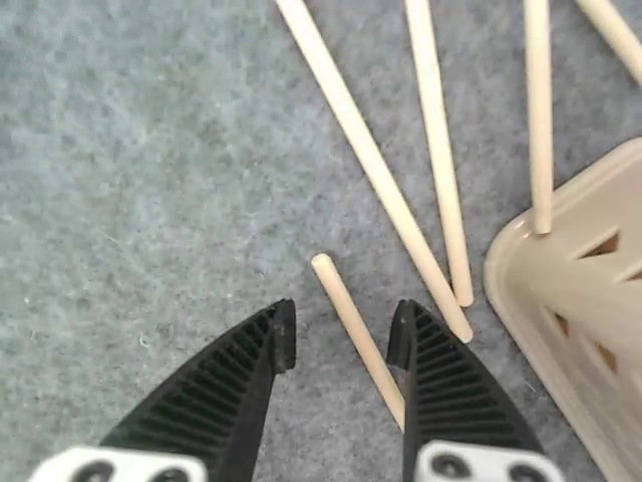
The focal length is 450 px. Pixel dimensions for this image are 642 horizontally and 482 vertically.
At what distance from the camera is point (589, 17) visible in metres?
0.124

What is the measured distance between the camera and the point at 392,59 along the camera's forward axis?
0.394 ft

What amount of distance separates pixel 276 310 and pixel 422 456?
0.180 feet

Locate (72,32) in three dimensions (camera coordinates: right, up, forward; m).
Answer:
(-0.062, 0.050, 0.108)

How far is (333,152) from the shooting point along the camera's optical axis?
12.4cm

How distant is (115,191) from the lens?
0.119 m

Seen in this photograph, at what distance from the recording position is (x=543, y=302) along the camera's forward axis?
0.114m

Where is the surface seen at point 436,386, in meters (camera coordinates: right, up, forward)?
(0.022, -0.031, 0.096)

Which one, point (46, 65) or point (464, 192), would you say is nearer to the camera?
point (46, 65)

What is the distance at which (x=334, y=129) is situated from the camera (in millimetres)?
122

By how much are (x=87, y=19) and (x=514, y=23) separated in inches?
4.26

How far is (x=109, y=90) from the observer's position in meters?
0.113

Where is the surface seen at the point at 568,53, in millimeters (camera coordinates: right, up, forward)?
(66, 52, 126)

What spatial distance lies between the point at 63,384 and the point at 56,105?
0.077 m

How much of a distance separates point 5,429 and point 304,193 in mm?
111

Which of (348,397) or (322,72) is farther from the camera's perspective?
(348,397)

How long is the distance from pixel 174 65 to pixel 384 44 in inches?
2.13

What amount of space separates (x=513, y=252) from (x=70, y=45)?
0.420ft

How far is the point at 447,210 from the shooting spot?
5.13 inches

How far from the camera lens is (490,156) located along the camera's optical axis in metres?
0.130

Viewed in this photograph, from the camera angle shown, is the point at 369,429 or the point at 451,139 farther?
the point at 369,429
